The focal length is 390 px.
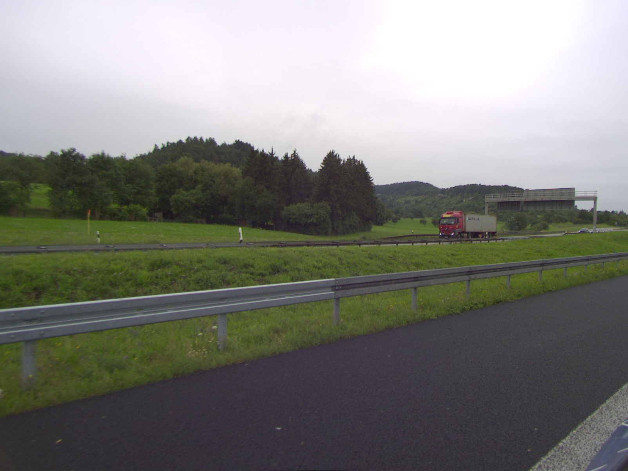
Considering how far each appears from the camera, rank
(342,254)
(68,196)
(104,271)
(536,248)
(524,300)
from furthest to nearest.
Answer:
(68,196), (536,248), (342,254), (524,300), (104,271)

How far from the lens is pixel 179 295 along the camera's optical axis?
7839 millimetres

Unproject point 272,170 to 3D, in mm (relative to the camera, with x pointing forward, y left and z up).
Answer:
(77746, 8279, 12476)

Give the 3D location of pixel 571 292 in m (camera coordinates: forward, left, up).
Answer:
(9.83, -6.56, -1.39)

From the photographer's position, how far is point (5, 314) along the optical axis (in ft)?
20.3

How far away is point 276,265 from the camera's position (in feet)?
33.5

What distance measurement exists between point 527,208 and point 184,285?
83980mm

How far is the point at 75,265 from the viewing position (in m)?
7.98

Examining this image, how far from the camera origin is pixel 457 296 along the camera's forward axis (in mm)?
7997

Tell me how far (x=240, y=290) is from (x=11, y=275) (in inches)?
161

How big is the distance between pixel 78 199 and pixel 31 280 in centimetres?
5707

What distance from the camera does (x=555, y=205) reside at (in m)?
74.5

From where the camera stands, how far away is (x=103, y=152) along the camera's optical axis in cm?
6602

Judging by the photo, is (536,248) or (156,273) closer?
(156,273)

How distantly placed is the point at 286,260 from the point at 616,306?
7.52 metres

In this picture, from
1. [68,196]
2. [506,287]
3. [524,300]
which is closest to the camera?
[524,300]

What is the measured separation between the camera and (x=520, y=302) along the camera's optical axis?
27.6 ft

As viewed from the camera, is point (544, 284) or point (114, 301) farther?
point (544, 284)

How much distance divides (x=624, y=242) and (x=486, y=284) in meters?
31.7

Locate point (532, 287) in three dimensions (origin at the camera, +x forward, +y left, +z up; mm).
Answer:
(9997, -5648, -1280)

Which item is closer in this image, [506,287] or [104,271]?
[104,271]

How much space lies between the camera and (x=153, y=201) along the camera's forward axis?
76227mm

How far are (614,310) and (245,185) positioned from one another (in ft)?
242
